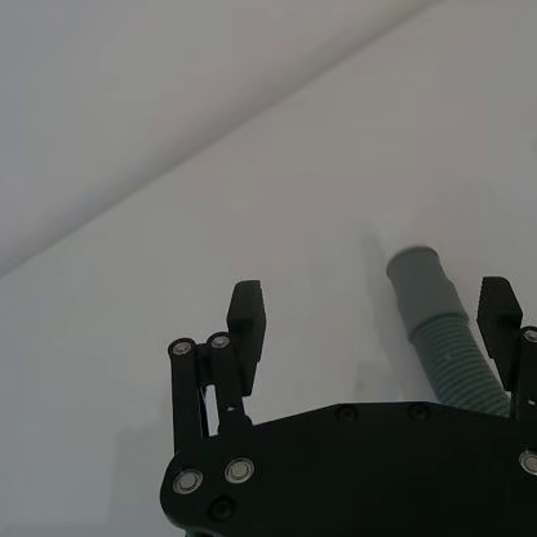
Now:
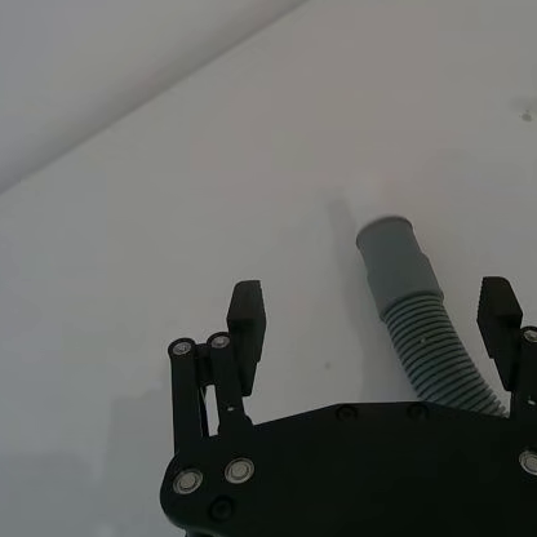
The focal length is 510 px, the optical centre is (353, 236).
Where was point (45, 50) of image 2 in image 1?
[114, 110]
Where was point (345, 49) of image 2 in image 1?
[376, 103]
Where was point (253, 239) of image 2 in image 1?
[292, 272]
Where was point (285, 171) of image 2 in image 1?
[322, 211]
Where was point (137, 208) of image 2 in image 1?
[187, 246]
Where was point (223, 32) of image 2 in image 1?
[267, 92]
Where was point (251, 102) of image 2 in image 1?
[291, 151]
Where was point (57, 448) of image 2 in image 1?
[109, 461]
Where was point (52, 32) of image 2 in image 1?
[120, 94]
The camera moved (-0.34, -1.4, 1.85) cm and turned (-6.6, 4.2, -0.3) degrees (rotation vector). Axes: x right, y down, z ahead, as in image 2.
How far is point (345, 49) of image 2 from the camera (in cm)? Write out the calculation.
Same point in image 1: (376, 103)
Lens distortion: small
Without the rotation = (376, 103) rotated by (6.6, -4.2, 0.3) degrees = (340, 38)
Parallax in y = 38 − 49 = -11 px
Pixels from centre = 38 − 236 = -198 px
Depth = (focal length × move down − pixels from centre × move ahead) / parallax = (510 × (-1.4) − (-198) × 1.85) / (-11) = (-714 − (-366.3)) / (-11) = -347.7 / (-11) = 31.6 cm
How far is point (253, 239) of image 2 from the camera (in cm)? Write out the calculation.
Same point in image 1: (292, 272)
Lens distortion: small
Without the rotation = (292, 272) rotated by (6.6, -4.2, 0.3) degrees = (254, 213)
Parallax in y = 213 − 239 = -26 px
Pixels from centre = 213 − 236 = -23 px
Depth = (focal length × move down − pixels from centre × move ahead) / parallax = (510 × (-1.4) − (-23) × 1.85) / (-26) = (-714 − (-42.55)) / (-26) = -671.45 / (-26) = 25.8 cm
